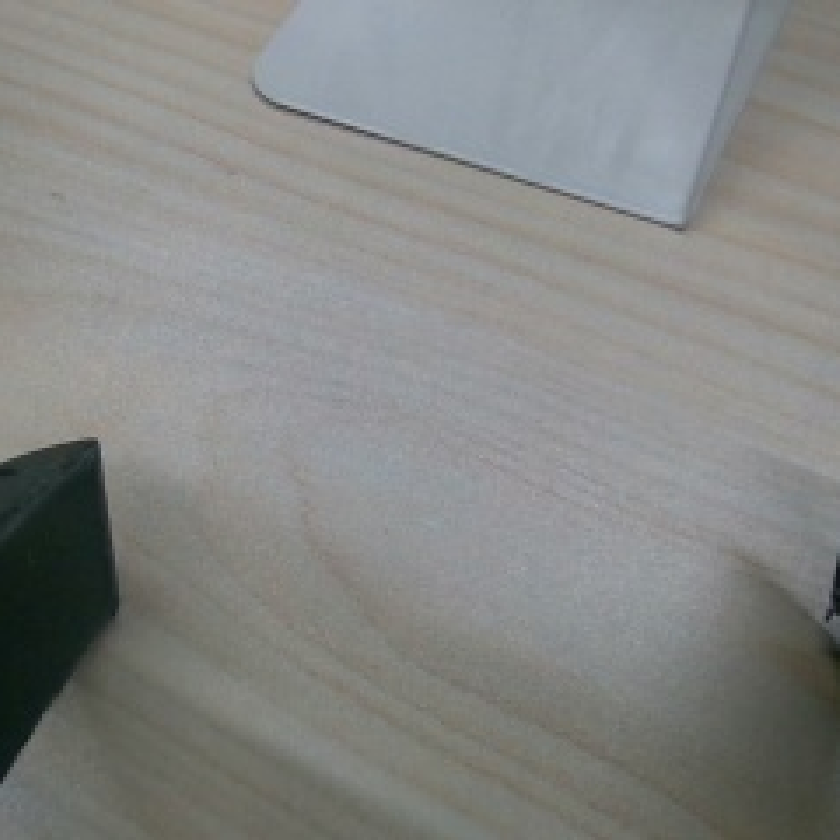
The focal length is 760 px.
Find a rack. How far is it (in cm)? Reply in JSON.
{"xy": [526, 82], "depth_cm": 14.6}
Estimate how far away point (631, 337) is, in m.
0.120
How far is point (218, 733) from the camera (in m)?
0.091
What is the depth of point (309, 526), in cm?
10.4
